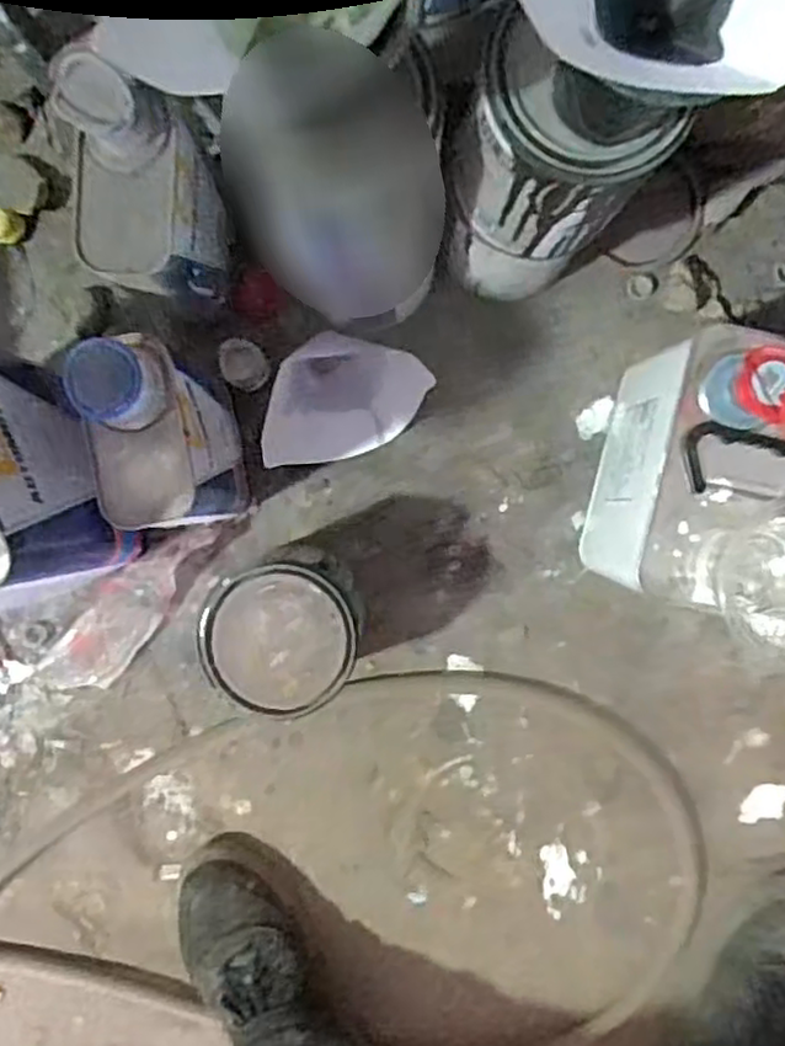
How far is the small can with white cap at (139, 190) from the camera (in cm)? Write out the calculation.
Edges: (86, 46), (128, 289)
Physical size ~ 16.4 cm
Apparent size = sqrt((128 - 86)**2 + (289 - 46)**2) = 247 px
Focal length ~ 830 px
Distance from the camera = focal length * physical size / apparent size = 830 * 16.4 / 247 = 55.1 cm
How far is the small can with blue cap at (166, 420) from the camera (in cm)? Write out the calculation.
Edges: (127, 333), (186, 526)
Physical size ~ 13.8 cm
Apparent size = sqrt((186 - 127)**2 + (526 - 333)**2) = 202 px
Distance from the camera = focal length * physical size / apparent size = 830 * 13.8 / 202 = 56.7 cm
